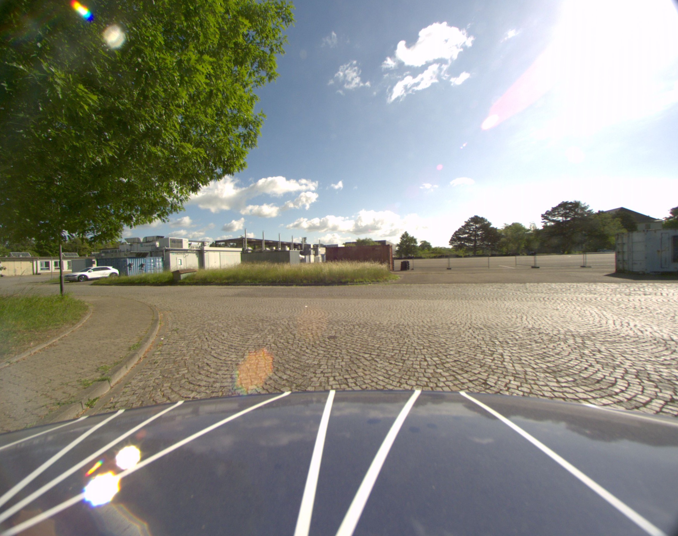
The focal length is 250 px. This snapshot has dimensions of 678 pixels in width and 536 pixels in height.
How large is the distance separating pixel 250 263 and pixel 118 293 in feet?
32.7

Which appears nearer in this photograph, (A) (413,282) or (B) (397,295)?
(B) (397,295)

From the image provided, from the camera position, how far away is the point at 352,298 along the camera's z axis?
10137mm

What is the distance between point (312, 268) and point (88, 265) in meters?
35.6

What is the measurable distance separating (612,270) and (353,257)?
1872cm

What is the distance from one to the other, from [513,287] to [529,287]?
0.77m

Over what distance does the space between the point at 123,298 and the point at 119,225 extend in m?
9.34

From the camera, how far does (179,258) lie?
38.7 metres

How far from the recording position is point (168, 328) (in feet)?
22.0

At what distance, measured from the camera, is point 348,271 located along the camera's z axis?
56.7ft

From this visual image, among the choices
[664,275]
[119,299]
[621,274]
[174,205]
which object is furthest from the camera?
[621,274]

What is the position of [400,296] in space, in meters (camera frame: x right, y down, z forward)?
(2.49, 1.15, 10.35)

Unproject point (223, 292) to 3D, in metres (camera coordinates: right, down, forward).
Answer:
(-6.38, 1.34, 13.80)

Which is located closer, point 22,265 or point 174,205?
point 174,205

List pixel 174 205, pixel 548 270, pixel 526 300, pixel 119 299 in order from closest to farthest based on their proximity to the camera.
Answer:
pixel 174 205 → pixel 526 300 → pixel 119 299 → pixel 548 270

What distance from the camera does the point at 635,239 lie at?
15.6 meters

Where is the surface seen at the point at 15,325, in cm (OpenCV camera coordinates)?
(-799, 140, 607)

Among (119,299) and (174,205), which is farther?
(119,299)

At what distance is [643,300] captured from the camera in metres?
8.06

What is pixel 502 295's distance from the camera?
9.86 m

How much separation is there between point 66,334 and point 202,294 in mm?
7573

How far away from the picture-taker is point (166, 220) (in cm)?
711

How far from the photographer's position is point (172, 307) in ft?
32.8
